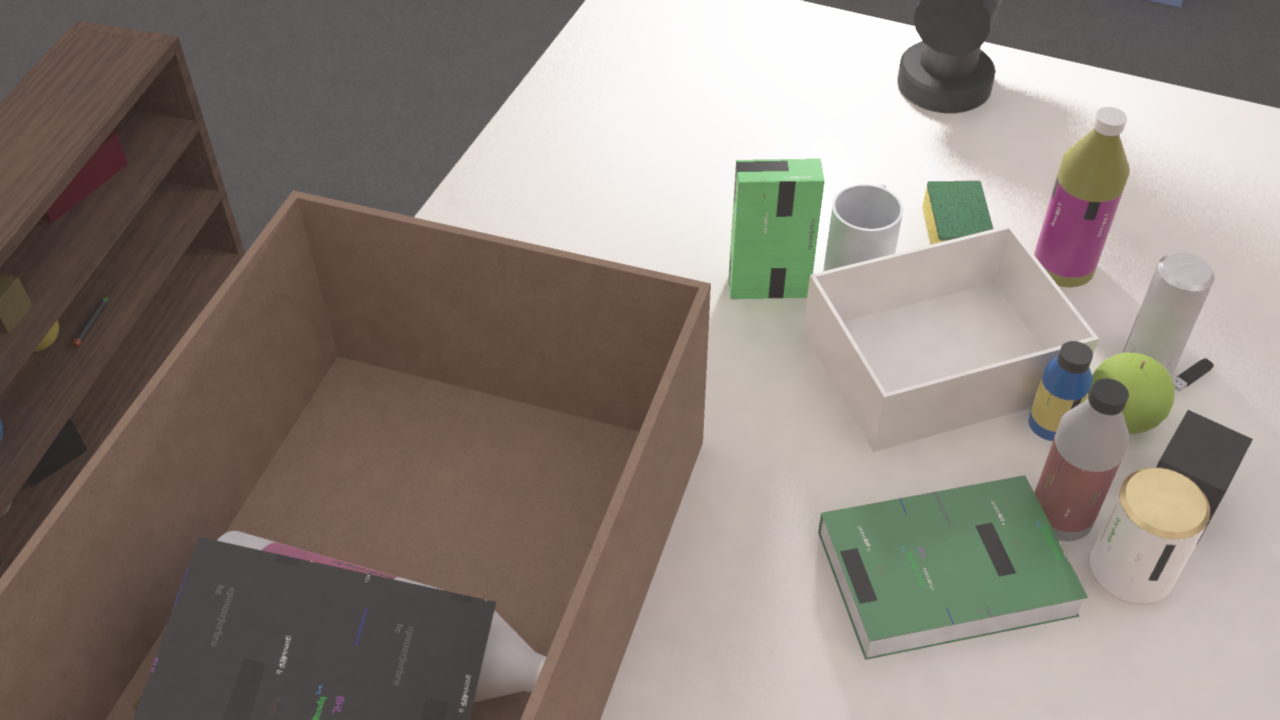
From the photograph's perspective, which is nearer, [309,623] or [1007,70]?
[309,623]

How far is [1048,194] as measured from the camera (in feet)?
5.076

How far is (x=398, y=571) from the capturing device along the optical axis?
47.31 inches

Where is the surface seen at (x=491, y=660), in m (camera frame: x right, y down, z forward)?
(-0.119, 0.241, 1.062)

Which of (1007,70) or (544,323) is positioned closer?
(544,323)

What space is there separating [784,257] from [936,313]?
6.96 inches

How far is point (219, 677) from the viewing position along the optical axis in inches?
39.28

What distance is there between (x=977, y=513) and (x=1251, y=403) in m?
0.347

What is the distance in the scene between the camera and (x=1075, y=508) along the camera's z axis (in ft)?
3.892

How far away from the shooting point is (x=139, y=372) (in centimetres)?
193.0

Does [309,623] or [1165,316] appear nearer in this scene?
[309,623]

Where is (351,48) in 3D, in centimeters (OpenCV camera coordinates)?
(-64.0, -69.1, 294.2)

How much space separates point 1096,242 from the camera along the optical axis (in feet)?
4.589

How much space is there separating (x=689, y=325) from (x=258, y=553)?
392 millimetres

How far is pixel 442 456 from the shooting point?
4.230 feet

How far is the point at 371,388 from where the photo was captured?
1.348m

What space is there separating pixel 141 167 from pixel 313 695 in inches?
42.22
